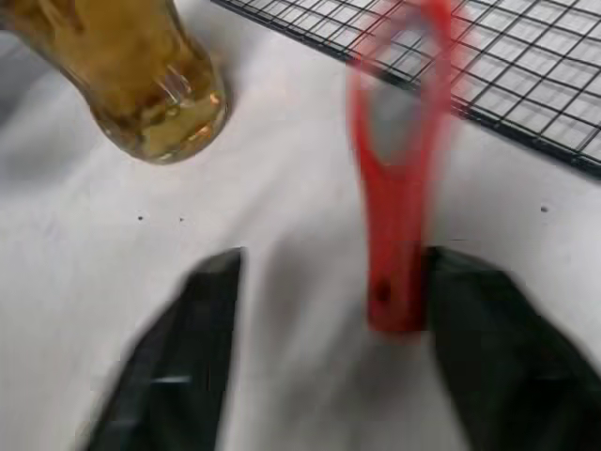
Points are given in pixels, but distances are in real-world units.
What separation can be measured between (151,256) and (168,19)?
8.7 cm

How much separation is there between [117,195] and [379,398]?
13.2 centimetres

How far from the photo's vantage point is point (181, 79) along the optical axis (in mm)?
145

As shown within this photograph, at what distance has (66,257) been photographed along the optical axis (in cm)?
15.2

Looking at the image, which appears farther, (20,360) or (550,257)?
(20,360)

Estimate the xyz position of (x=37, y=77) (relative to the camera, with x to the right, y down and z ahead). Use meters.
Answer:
(-0.154, -0.087, 0.217)

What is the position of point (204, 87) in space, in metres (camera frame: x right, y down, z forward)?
(-0.039, -0.057, 0.153)

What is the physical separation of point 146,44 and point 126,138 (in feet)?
0.132

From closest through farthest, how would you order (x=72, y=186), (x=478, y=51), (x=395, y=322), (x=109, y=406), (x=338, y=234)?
(x=109, y=406) < (x=395, y=322) < (x=338, y=234) < (x=478, y=51) < (x=72, y=186)

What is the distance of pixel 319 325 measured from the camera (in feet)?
0.360

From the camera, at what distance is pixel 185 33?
14.5 centimetres

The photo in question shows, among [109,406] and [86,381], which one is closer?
[109,406]

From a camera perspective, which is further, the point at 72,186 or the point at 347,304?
the point at 72,186

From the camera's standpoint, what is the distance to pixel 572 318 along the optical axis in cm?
9.4

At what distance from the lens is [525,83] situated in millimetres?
132

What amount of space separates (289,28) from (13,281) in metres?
0.167

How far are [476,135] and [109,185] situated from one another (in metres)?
0.150

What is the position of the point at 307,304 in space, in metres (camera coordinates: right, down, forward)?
(0.003, 0.024, 0.114)

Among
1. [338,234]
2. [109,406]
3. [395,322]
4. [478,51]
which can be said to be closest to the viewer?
[109,406]

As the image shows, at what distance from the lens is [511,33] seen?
14.3cm

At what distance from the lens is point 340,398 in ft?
0.329

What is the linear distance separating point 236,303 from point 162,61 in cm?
9.6

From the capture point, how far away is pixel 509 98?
131 mm
